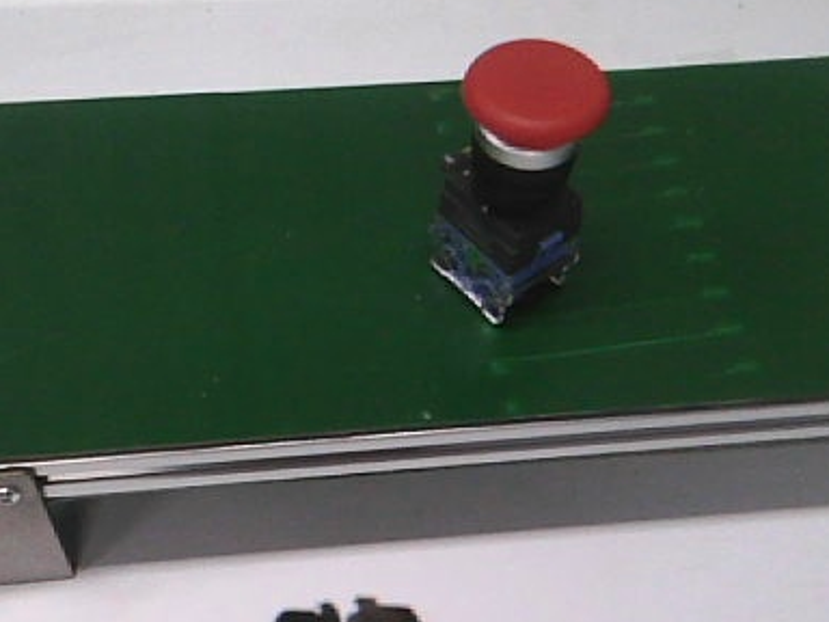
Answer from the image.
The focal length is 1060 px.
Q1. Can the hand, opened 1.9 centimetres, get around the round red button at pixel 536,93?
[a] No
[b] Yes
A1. a

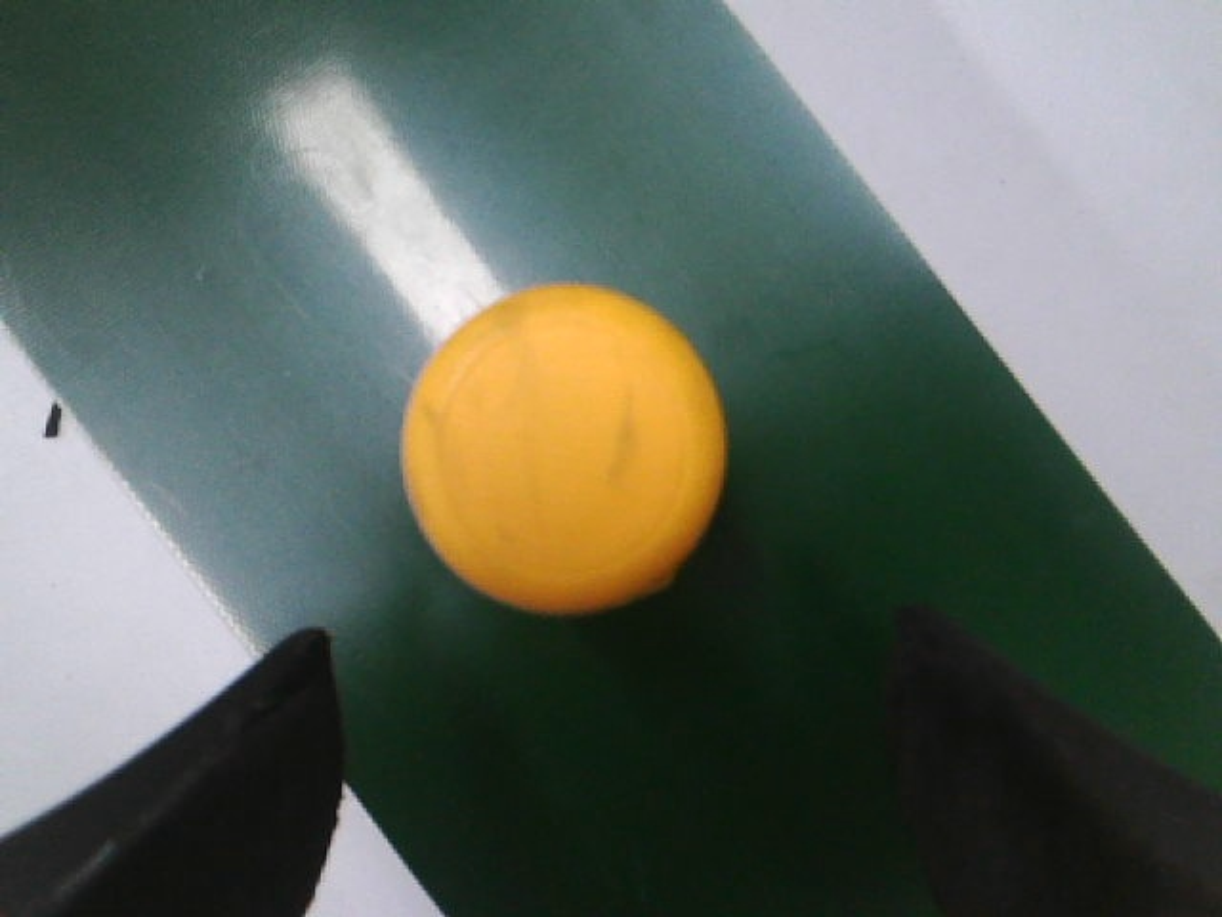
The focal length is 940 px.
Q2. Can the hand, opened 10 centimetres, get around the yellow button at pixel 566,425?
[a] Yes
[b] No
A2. a

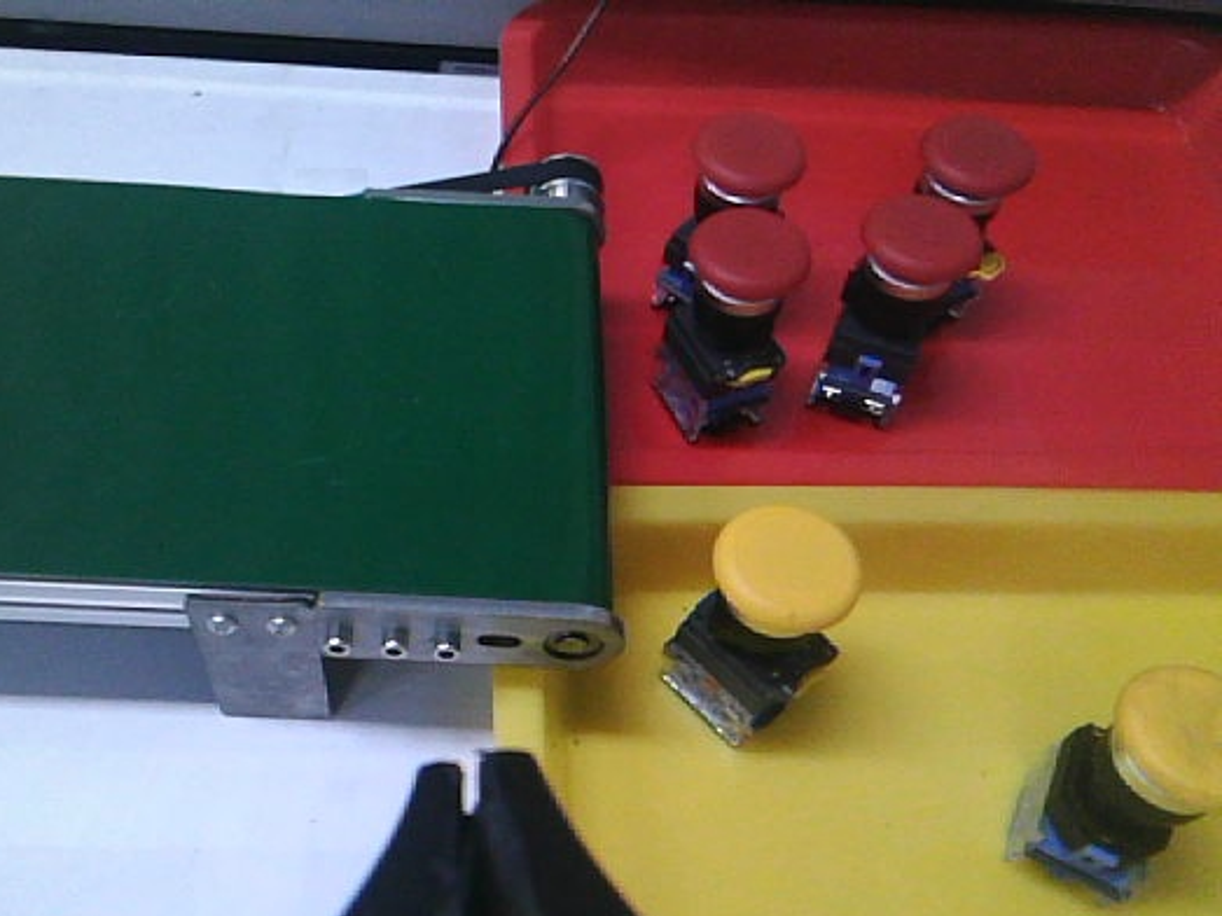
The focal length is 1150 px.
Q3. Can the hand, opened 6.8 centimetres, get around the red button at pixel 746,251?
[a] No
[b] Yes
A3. b

